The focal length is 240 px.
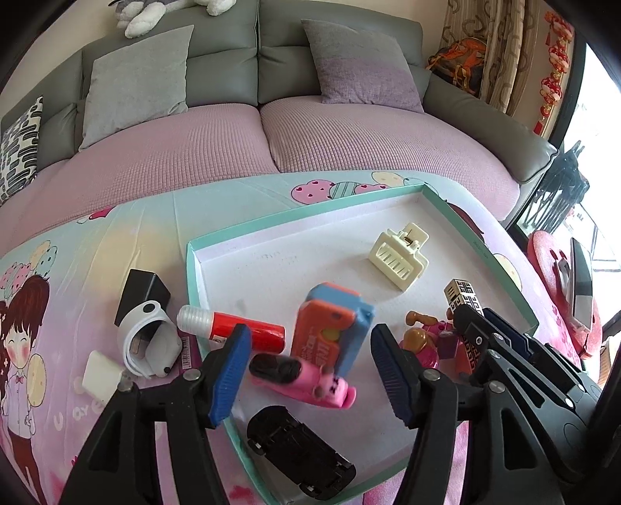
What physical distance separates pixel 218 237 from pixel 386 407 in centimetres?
20.0

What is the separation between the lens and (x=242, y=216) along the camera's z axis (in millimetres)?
260

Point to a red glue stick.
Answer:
[233,330]

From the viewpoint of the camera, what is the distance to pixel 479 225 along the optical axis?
0.28 metres

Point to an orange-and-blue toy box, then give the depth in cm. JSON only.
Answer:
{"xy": [329, 326], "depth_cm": 11.6}

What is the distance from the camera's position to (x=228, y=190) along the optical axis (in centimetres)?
29.0

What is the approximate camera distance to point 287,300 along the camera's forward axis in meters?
0.20

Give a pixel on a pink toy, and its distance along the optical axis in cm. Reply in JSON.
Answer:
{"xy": [307, 383], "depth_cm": 12.1}

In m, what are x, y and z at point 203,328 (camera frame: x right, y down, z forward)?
(-0.067, 0.038, 0.138)

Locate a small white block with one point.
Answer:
(101, 375)

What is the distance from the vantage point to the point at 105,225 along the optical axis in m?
0.24

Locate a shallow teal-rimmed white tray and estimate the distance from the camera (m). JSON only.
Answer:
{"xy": [295, 218], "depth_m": 0.231}

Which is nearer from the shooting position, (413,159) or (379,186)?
(379,186)

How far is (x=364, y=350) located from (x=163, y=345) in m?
0.16

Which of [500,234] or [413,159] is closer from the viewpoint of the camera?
[500,234]

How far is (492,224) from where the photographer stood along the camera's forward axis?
0.29 meters

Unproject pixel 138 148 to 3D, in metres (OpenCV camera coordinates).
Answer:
(-0.376, -0.261, 0.376)

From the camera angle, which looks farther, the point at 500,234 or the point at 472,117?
the point at 472,117

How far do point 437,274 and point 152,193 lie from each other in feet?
1.38

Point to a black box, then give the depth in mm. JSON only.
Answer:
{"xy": [142, 295], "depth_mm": 153}

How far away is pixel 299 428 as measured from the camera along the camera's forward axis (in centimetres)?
12.1

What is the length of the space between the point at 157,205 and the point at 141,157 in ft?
0.69

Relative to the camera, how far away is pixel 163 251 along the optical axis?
0.22 meters
